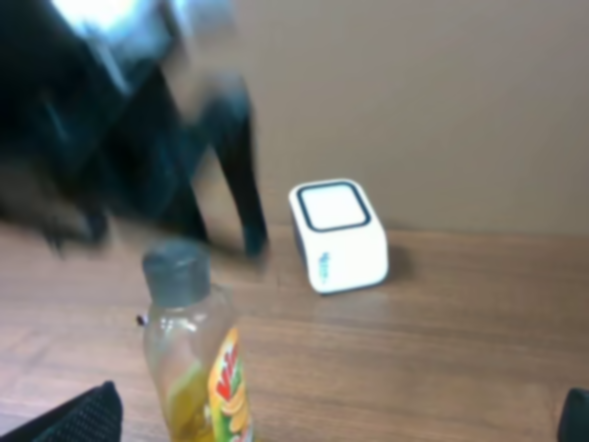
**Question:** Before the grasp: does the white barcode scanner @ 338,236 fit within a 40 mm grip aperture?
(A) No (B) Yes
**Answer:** (A) No

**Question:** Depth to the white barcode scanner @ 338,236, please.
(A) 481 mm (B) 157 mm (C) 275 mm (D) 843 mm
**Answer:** (A) 481 mm

